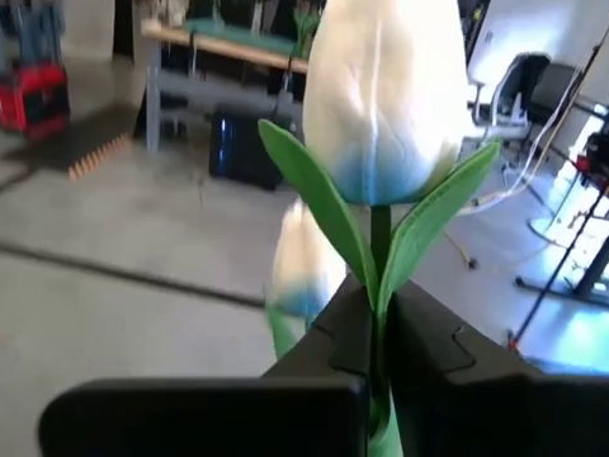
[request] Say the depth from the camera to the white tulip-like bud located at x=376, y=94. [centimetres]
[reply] 8.7 centimetres.
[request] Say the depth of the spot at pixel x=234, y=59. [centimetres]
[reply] 265.4 centimetres.
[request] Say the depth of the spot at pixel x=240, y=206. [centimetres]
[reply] 251.1 centimetres.
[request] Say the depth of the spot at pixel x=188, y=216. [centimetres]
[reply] 230.6 centimetres.
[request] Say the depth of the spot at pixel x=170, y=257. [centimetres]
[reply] 197.3 centimetres.
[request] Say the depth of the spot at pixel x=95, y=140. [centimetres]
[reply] 286.8 centimetres.
